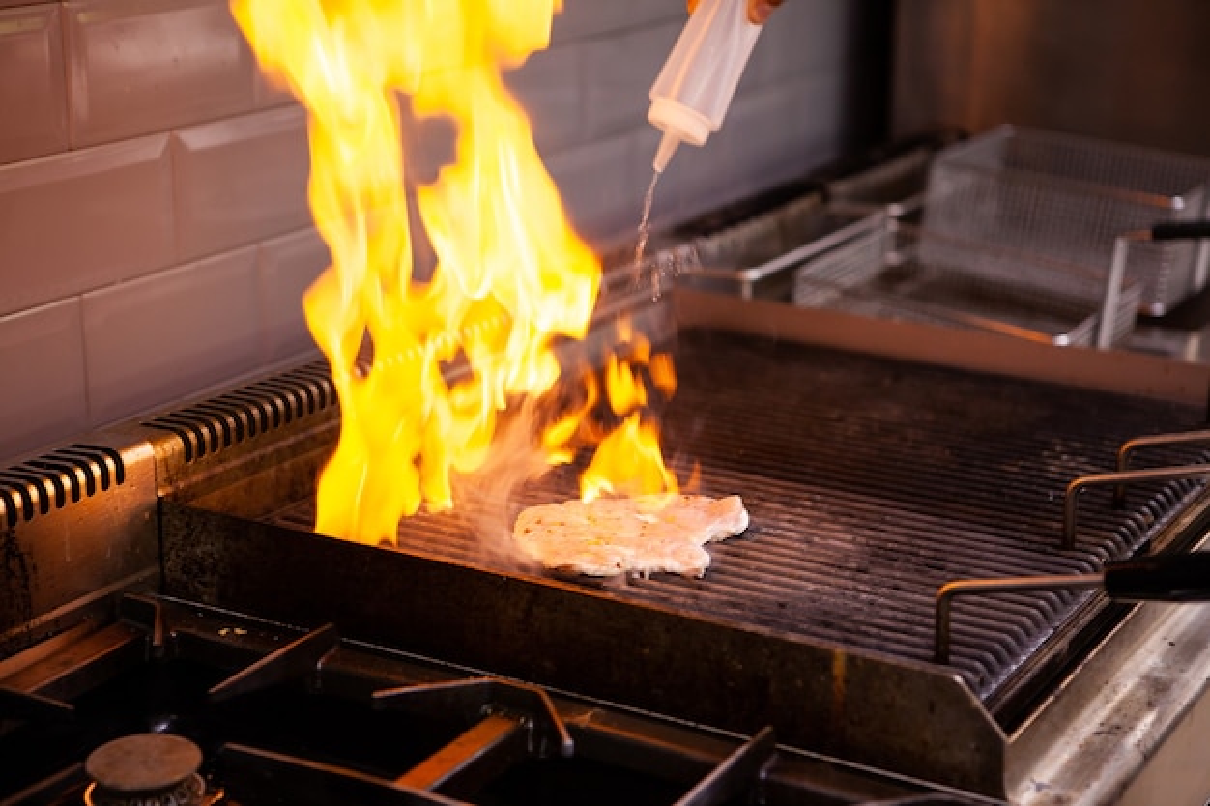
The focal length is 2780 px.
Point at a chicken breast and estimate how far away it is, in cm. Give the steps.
Pixel: (629, 534)
Opposite edges: (517, 540), (747, 526)
Size in pixels = √((747 - 517)² + (540 - 526)²) = 230 px
True size ≈ 17.8 cm
Distance from the camera = focal length × true size / size in pixels = 2780 × 17.8 / 230 = 215.1 cm
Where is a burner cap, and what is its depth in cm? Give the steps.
Pixel: (144, 764)
Opposite edges: (86, 770), (200, 756)
Size in pixels = √((200 - 86)² + (770 - 756)²) = 115 px
True size ≈ 7.6 cm
Distance from the camera = focal length × true size / size in pixels = 2780 × 7.6 / 115 = 183.7 cm
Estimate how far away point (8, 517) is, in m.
2.007
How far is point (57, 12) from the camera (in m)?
2.167
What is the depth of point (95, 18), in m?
2.202
